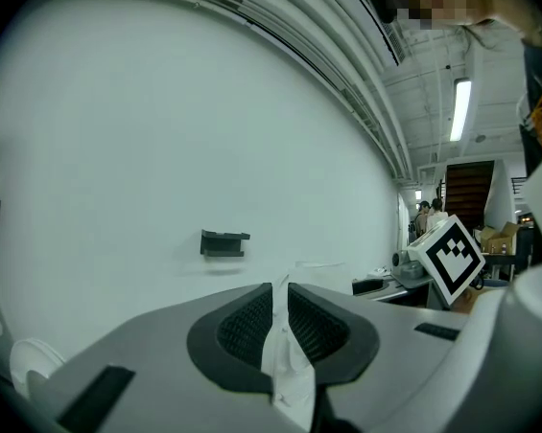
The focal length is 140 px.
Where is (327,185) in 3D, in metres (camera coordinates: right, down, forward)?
(0.439, -0.242, 1.059)

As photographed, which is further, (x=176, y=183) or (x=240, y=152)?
(x=240, y=152)

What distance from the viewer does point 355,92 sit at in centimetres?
111.9

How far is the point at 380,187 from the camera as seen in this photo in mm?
2056

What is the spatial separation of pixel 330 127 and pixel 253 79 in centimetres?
80.9

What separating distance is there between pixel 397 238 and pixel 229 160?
468.5 centimetres

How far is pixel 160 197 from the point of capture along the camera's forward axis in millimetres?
454

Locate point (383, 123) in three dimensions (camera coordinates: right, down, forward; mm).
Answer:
(1410, -1180, 1326)

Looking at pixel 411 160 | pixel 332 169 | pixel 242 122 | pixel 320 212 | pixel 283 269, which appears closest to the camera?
pixel 242 122

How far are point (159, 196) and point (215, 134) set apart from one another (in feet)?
1.14

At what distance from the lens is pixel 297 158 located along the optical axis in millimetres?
866

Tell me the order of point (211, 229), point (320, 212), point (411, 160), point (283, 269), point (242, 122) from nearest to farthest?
point (211, 229) → point (242, 122) → point (283, 269) → point (320, 212) → point (411, 160)

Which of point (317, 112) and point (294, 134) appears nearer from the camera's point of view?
point (294, 134)

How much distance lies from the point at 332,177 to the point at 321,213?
34.2 cm

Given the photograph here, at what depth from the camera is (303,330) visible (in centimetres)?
8.5

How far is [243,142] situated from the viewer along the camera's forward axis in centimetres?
64.7

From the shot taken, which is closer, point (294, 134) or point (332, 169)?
point (294, 134)

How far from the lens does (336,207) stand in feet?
3.71

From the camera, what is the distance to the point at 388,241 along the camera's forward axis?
252.1cm

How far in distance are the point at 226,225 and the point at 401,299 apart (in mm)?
598

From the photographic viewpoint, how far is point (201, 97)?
1.682 ft

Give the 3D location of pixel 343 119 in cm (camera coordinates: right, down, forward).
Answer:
(83.0, -112.1, 134.6)

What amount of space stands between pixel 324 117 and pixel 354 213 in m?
0.99
